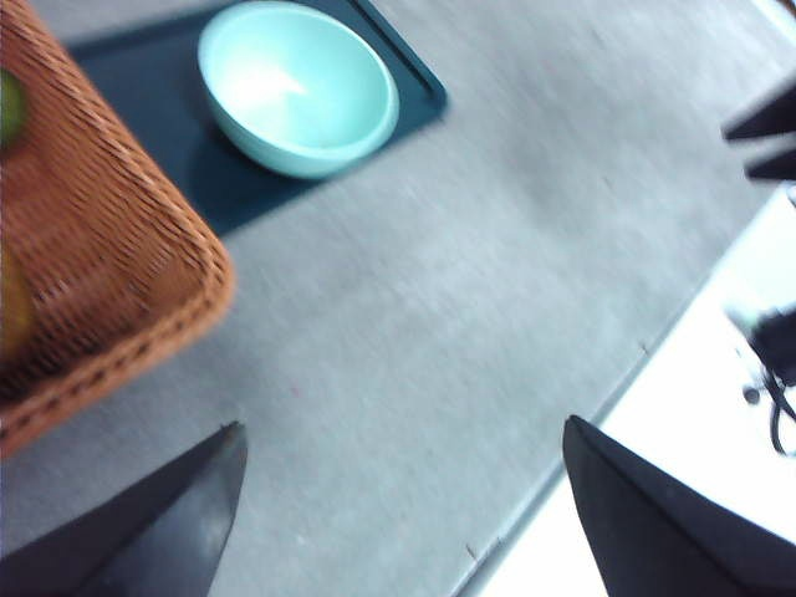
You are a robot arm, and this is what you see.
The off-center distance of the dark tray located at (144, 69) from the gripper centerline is 176 millimeters left.
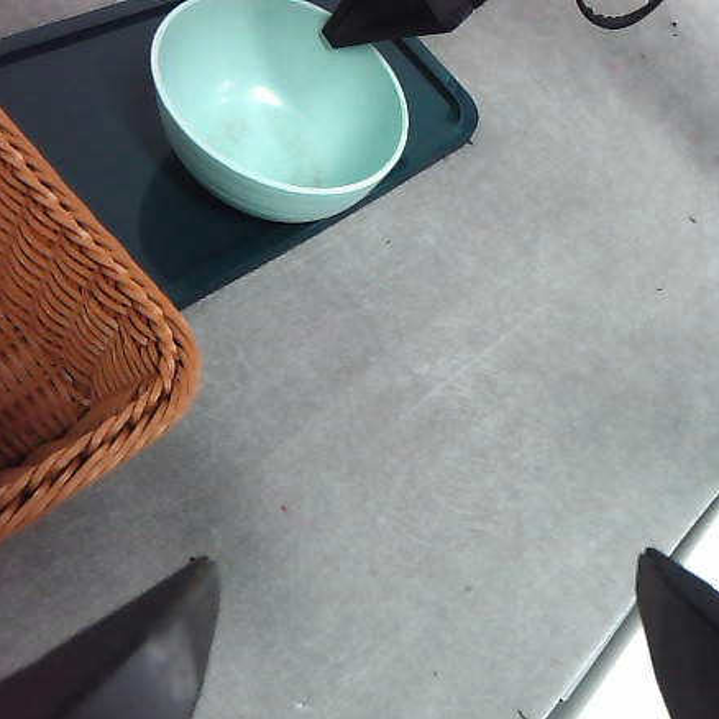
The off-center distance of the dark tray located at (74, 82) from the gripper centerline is 179 millimeters left.
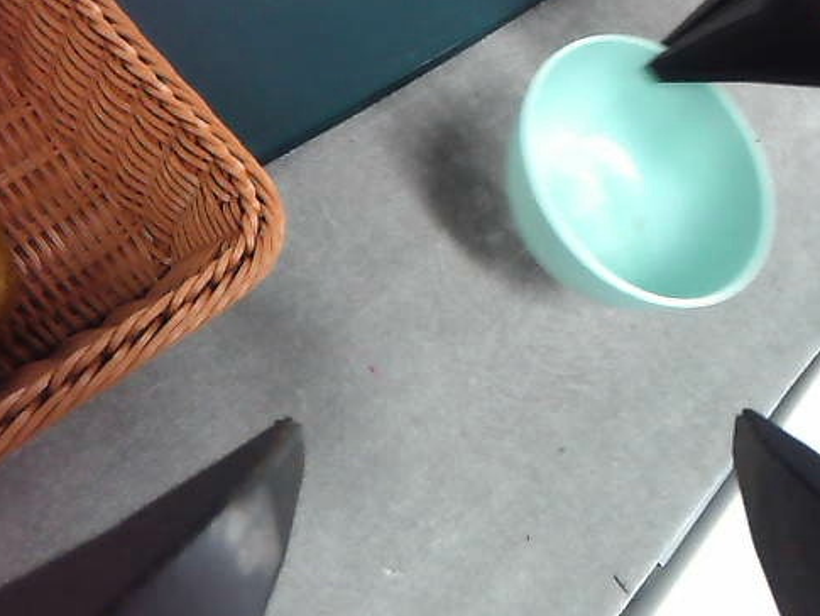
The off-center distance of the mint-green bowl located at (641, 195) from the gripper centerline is 59 millimeters right.
